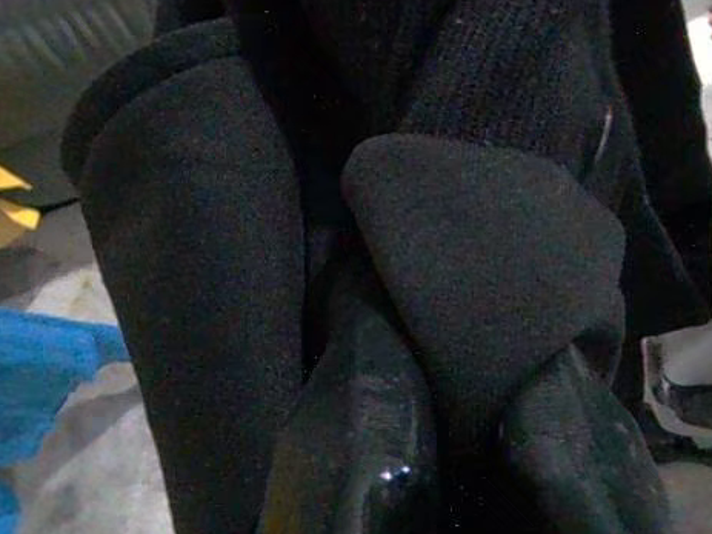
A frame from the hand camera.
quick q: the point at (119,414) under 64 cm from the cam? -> No
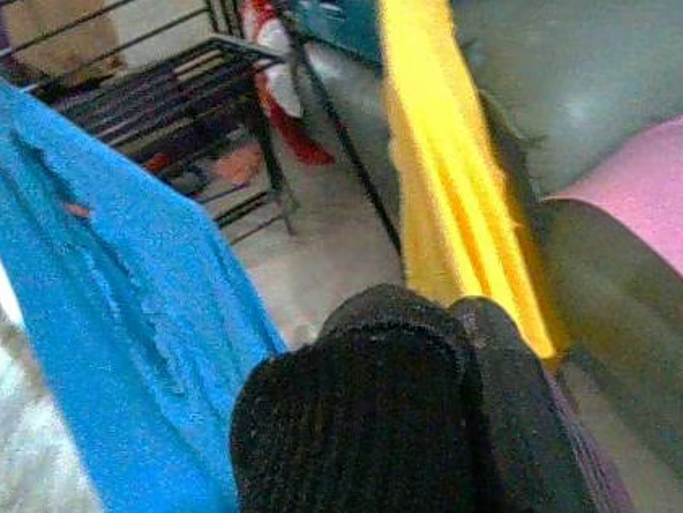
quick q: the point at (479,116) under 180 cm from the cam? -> Yes
